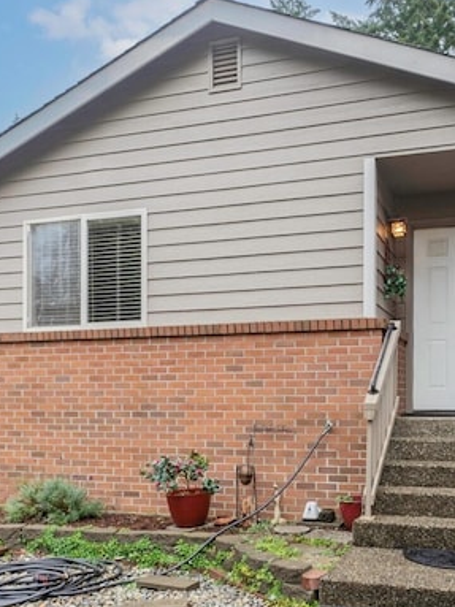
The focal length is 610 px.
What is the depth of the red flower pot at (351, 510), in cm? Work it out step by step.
Endpoints: (350, 495), (350, 530)
Actual size ≈ 28.5 cm
Size in pixels = 530 − 495 = 35 px
Distance = focal length × actual size ÷ size in pixels = 610 × 28.5 ÷ 35 = 496.7 cm
